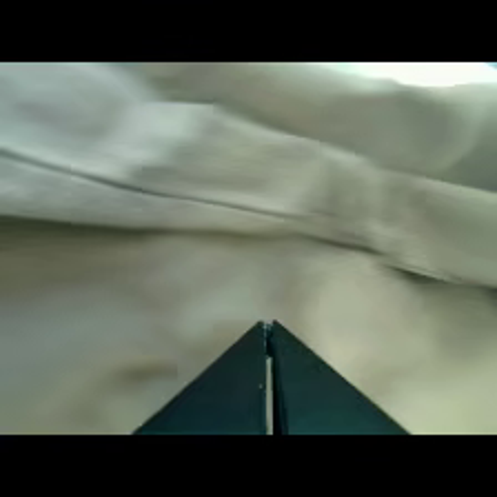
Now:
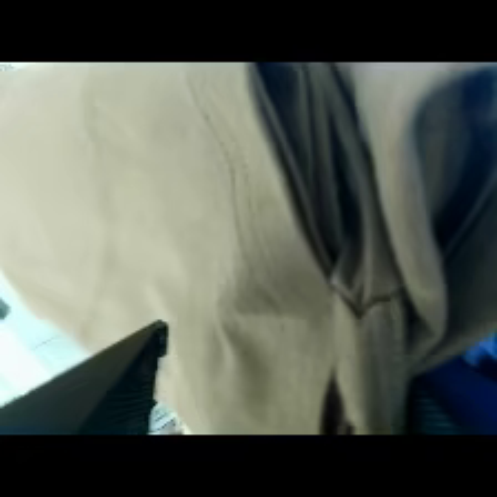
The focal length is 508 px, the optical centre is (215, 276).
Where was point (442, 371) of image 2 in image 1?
on the gripper
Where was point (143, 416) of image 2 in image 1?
on the gripper
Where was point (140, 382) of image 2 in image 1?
on the gripper
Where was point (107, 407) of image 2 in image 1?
on the gripper
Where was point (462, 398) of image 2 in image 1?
on the gripper
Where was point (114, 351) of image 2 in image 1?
on the gripper
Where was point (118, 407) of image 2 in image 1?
on the gripper
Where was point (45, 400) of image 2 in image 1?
on the gripper
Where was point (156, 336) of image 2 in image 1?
on the gripper
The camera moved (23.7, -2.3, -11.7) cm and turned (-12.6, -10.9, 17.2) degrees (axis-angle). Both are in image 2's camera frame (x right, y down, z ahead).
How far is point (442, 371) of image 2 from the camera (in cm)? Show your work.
Match in image 1: it moves with the camera, so can't triangulate
Estimated depth ≈ 12.1 cm
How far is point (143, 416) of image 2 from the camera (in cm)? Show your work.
Match in image 1: it moves with the camera, so can't triangulate
Estimated depth ≈ 14.4 cm
